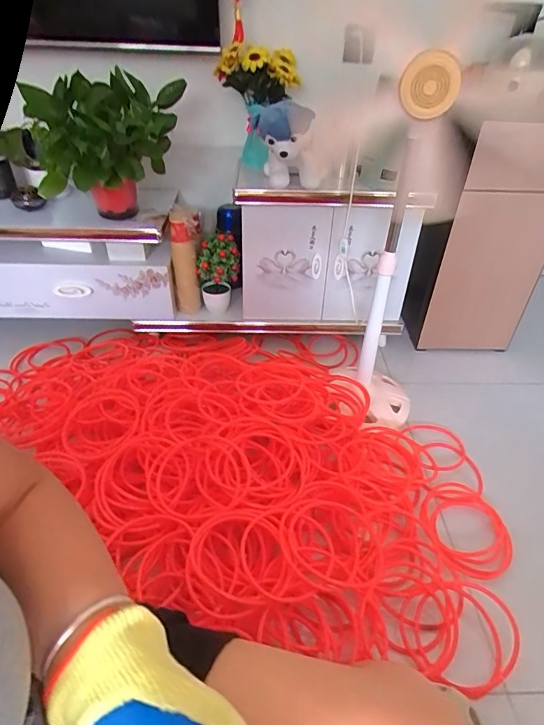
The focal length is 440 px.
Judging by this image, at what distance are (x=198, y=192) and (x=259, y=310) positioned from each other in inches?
17.71

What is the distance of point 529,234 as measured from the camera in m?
0.874

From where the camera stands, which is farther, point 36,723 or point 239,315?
point 239,315

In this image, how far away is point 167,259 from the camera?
1.295 meters

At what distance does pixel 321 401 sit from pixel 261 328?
399 millimetres

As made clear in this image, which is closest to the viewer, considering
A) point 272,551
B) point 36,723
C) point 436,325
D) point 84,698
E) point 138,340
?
point 84,698

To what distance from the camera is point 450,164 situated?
0.873m

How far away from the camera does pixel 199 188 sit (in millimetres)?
1418

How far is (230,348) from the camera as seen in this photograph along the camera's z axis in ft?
4.566

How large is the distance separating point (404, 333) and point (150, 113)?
944mm

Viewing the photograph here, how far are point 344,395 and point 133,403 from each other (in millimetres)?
532

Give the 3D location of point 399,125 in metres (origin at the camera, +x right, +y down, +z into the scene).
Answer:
(0.254, -0.470, 0.874)

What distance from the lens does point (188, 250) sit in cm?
130.7

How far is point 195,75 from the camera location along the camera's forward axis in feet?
3.913

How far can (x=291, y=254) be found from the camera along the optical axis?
1235 millimetres

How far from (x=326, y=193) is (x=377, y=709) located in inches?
41.44

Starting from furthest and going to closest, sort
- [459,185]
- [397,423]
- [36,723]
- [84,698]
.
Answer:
[397,423] > [459,185] > [36,723] > [84,698]

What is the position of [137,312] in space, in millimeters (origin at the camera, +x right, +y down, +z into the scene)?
(-412, -153, 1354)

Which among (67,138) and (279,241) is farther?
(279,241)

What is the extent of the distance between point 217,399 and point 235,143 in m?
0.760

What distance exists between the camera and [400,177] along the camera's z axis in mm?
1043

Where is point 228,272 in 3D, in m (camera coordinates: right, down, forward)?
(-0.128, -0.264, 1.296)

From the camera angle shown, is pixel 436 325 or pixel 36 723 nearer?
pixel 36 723
